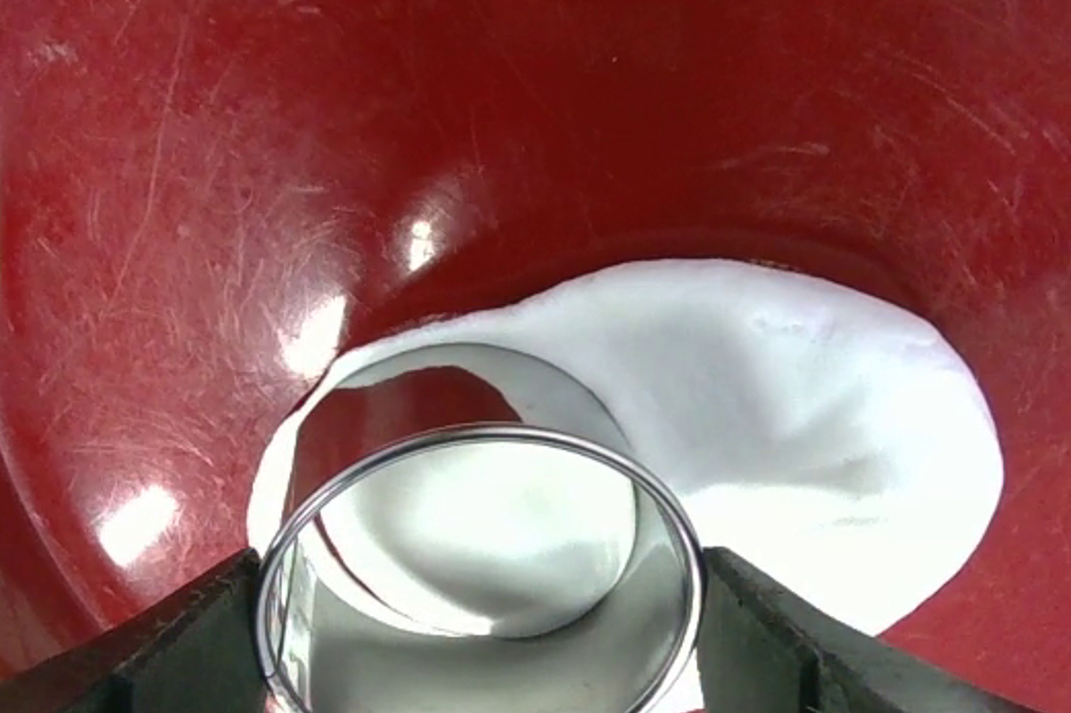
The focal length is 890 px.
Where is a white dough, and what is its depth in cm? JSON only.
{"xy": [790, 397], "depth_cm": 14.0}
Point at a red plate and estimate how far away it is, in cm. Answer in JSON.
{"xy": [142, 136], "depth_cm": 14.4}
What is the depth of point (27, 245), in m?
0.153
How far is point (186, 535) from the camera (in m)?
0.186
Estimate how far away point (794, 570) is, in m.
0.157
